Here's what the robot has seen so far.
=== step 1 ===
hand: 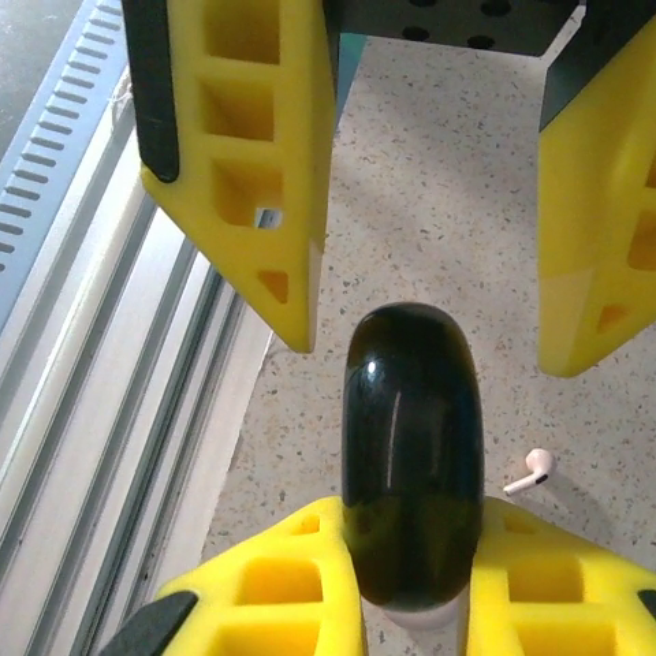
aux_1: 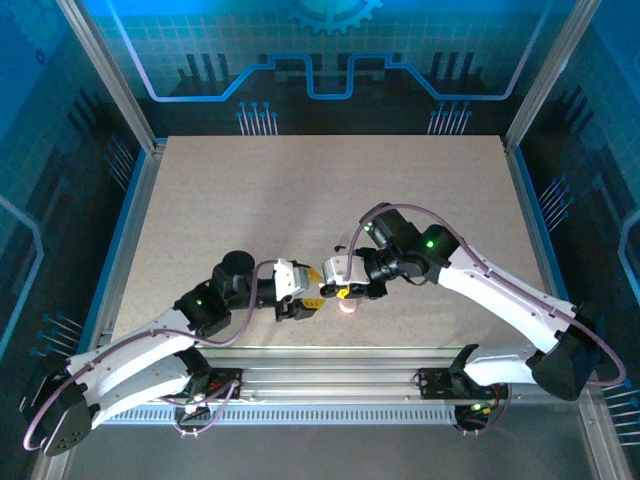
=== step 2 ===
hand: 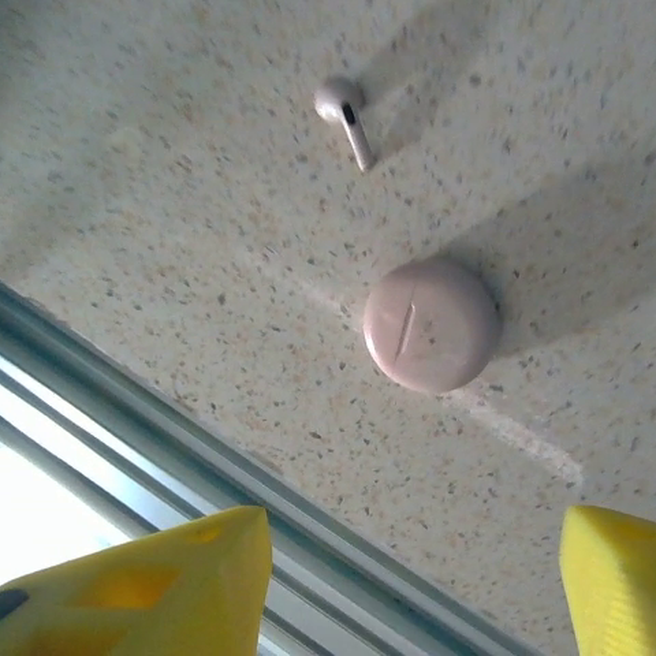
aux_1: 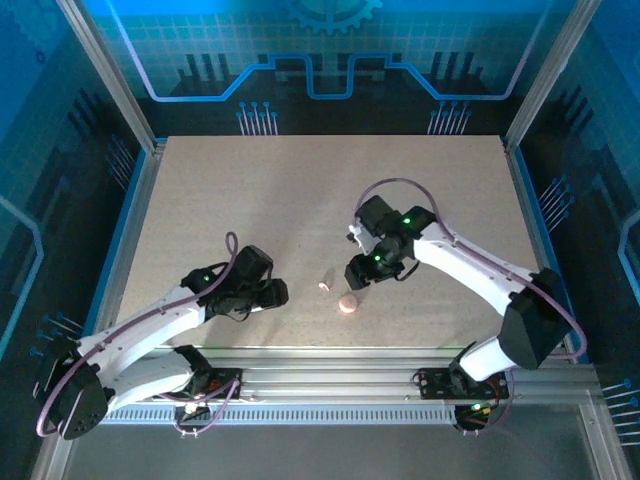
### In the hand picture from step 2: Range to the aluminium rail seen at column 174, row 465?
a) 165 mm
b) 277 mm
b) 277 mm

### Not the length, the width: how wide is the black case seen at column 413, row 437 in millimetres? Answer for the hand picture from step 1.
19 mm

